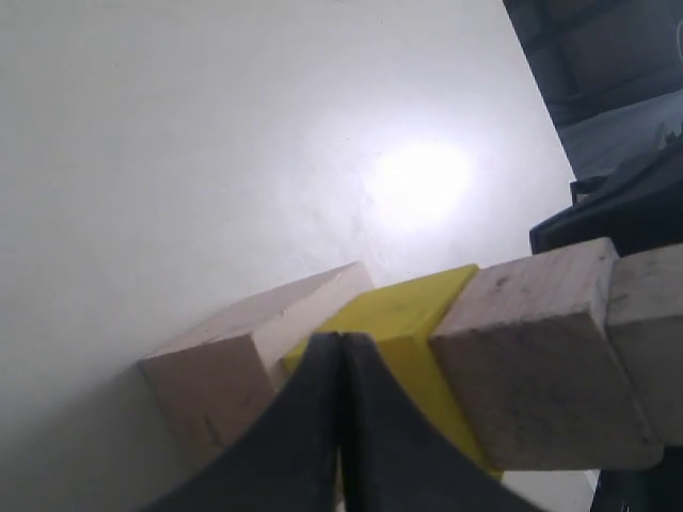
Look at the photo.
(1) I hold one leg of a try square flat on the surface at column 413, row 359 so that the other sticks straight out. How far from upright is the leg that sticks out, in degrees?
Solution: 86°.
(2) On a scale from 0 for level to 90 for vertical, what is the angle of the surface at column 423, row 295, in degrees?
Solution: 88°.
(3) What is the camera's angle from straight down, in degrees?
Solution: 51°.
